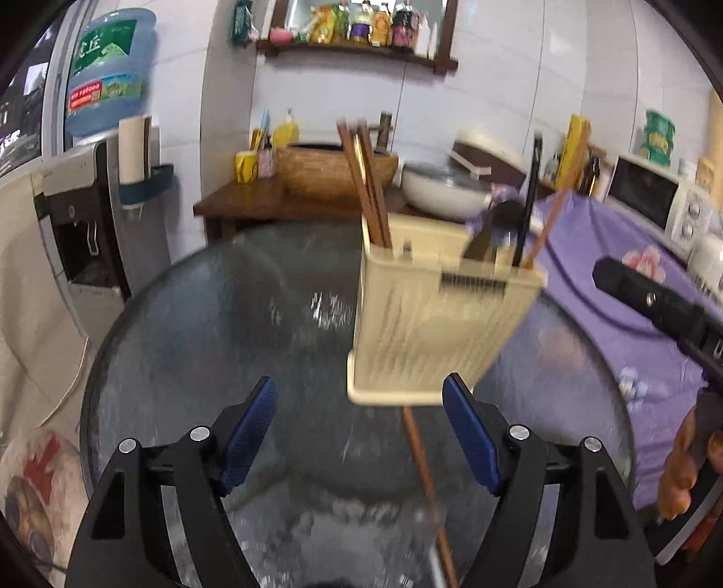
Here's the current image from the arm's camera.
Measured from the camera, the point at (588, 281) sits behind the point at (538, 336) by 220 millimetres.
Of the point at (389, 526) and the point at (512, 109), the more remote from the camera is the point at (512, 109).
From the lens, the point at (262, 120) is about 876 millimetres away.
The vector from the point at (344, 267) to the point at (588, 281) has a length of 700 millimetres.
